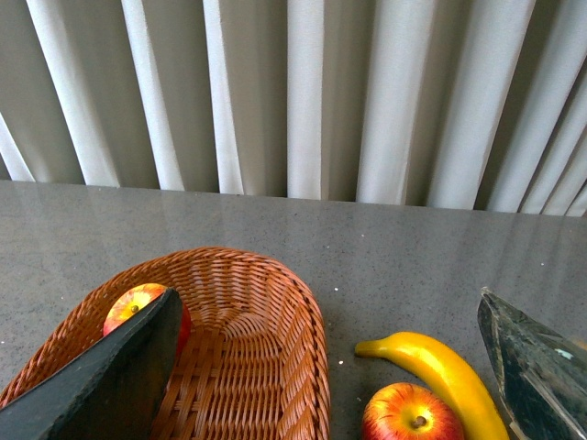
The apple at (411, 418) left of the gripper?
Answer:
no
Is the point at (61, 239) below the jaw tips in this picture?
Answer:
No.
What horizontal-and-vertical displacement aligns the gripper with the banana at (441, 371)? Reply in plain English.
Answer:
Go 12.4 cm to the right and 20.7 cm down.
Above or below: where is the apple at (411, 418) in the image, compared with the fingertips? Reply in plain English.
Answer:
The apple at (411, 418) appears below the fingertips in the image.
